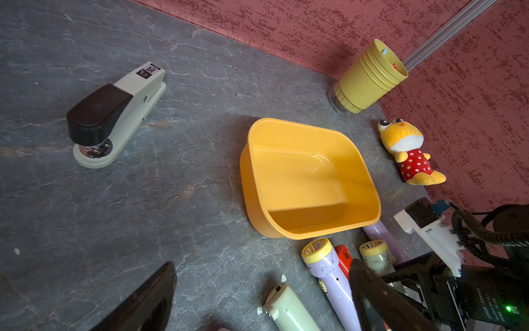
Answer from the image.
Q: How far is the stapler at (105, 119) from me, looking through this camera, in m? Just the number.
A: 0.177
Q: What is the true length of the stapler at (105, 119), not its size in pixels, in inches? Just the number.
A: 5.4
